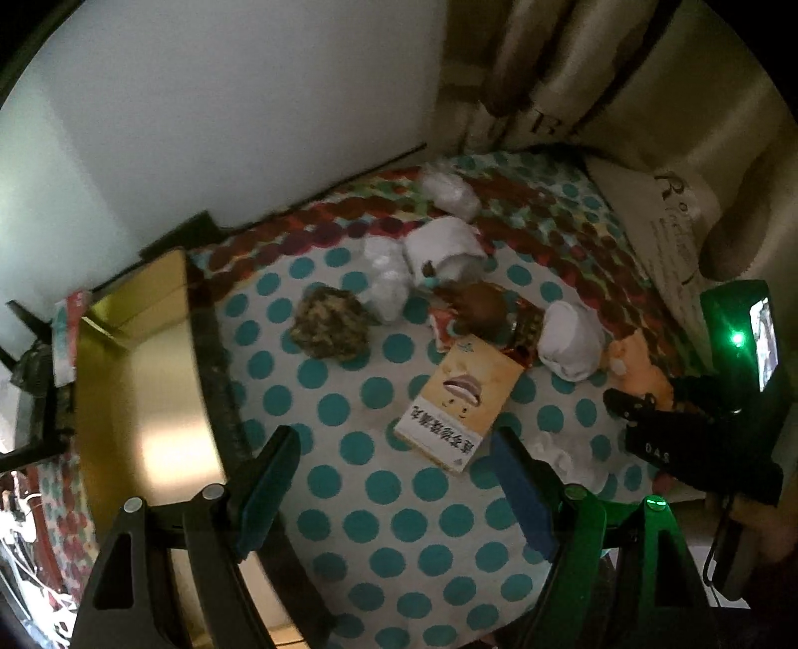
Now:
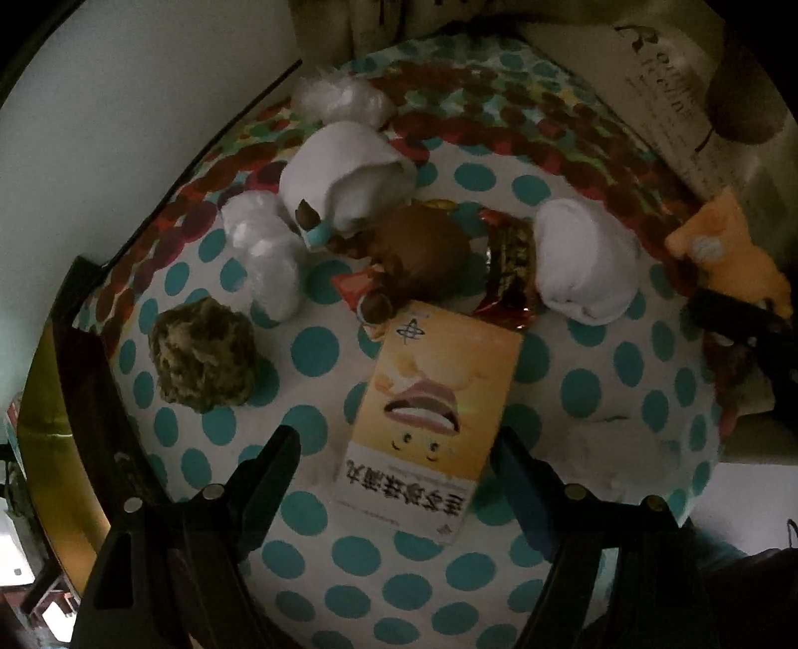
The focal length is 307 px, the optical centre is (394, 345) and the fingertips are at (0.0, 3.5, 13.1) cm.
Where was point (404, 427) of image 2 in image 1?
[451, 395]
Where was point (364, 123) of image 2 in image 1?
[462, 217]
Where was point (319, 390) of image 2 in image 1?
[394, 371]
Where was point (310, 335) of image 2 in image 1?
[397, 338]
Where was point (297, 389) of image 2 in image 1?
[380, 366]
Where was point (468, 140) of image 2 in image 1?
[522, 249]
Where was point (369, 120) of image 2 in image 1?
[465, 215]
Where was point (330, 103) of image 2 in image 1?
[444, 193]
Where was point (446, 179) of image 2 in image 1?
[501, 272]
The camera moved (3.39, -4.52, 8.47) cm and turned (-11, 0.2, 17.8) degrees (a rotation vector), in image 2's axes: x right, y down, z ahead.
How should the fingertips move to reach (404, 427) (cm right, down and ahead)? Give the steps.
Match in image 1: (451, 395)
Lens distortion: small
With the camera's turn undone = (451, 395) rotated by (11, -0.2, -17.8) degrees = (453, 317)
Parallax in y = 317 − 427 = -110 px
Pixels from centre = 317 − 345 = -28 px
Depth = (focal length × move down − pixels from centre × move ahead) / parallax = (307 × (-4.52) − (-28) × 8.47) / (-110) = (-1387.64 − (-237.16)) / (-110) = -1150.48 / (-110) = 10.5 cm
Right of the camera = (x − centre x) × depth / focal length = (404 − 394) × 10.5 / 307 = 0.3 cm
Down from the camera = (y − centre y) × depth / focal length = (427 − 345) × 10.5 / 307 = 2.8 cm
Offset = (right, down, depth) − fingertips = (0.3, 2.8, 10.5) − (0.0, 3.5, 13.1) = (0.3, -0.7, -2.6) cm
Between the fingers? maybe
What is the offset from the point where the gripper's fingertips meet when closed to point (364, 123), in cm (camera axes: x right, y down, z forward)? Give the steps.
Match in image 1: (462, 217)
Lens distortion: too large to triangulate
Depth by eye ≈ 15.7 cm
Right of the camera ≈ -1.9 cm
Down from the camera ≈ -14.1 cm
Offset = (right, down, depth) − fingertips = (-1.9, -14.1, 15.7) − (0.0, 3.5, 13.1) = (-1.9, -17.6, 2.6) cm
Between the fingers? no
